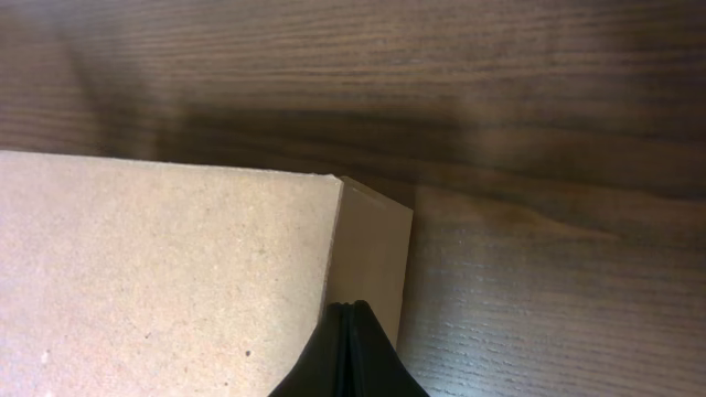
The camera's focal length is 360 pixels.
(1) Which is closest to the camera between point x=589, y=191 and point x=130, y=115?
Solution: point x=589, y=191
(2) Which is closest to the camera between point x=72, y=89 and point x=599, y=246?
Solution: point x=599, y=246
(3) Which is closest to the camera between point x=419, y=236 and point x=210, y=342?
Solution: point x=210, y=342
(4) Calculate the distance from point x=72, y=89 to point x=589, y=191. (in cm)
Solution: approximately 41.2 cm
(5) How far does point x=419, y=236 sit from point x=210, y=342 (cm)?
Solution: approximately 11.9 cm
